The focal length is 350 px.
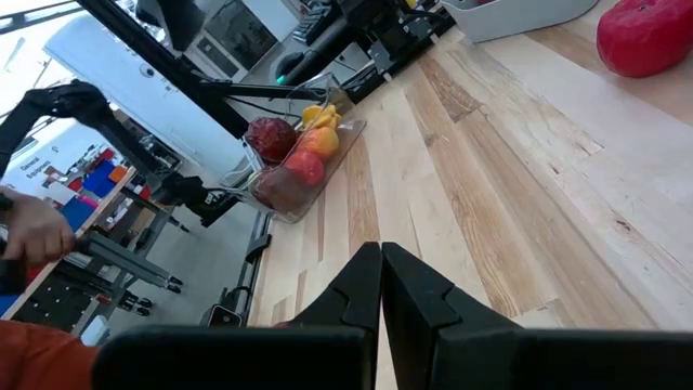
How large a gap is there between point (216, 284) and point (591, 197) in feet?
9.584

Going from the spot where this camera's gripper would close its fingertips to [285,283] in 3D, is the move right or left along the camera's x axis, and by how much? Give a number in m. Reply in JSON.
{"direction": "left", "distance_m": 0.094}

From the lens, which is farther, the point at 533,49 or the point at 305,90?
the point at 305,90

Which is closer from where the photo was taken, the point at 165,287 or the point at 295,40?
the point at 295,40

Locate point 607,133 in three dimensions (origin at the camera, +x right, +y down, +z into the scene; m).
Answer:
(0.211, -0.051, 0.282)

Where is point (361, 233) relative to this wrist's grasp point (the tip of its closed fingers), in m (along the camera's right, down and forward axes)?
(0.007, 0.026, 0.321)

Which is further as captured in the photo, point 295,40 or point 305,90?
point 295,40

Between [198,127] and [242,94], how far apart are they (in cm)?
380.0

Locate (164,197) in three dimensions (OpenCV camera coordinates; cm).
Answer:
(-42.3, 0.2, 81.3)

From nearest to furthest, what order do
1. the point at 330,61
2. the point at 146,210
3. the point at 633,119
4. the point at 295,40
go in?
the point at 633,119 → the point at 330,61 → the point at 295,40 → the point at 146,210

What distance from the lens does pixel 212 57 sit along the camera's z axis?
4.683m

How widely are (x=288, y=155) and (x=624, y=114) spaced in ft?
1.394

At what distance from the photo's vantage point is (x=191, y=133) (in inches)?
162.52

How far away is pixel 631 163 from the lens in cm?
25.5

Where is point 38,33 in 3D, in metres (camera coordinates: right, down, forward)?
(-2.881, -1.531, 3.271)

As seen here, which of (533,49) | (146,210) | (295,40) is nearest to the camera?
(533,49)

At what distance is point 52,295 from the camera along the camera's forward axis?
271.4cm

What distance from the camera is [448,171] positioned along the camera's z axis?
0.391 m

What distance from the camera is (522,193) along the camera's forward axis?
0.998ft

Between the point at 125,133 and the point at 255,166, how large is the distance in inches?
12.33

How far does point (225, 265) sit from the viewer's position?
9.530 ft

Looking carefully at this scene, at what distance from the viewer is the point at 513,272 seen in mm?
265

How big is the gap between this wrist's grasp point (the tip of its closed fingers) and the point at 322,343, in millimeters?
76

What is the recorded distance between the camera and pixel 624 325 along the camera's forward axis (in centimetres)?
19.9

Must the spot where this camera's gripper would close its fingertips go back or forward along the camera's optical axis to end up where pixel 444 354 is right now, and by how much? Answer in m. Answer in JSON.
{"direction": "back", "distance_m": 0.054}

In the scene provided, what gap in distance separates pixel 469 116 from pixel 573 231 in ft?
0.711

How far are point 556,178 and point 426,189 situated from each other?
137 mm
